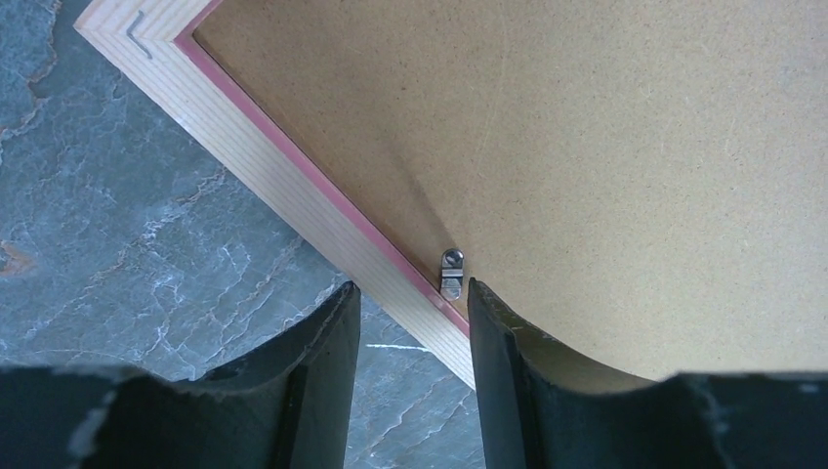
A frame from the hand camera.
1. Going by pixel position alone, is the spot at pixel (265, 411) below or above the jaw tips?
below
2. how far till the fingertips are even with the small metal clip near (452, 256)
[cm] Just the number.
0.8
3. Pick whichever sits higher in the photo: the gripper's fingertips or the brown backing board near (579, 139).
the brown backing board near (579, 139)
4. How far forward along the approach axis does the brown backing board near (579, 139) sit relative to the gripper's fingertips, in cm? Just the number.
2.3
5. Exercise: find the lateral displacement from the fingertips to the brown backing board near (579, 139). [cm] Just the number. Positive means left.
-5.0
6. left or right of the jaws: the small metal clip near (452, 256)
right
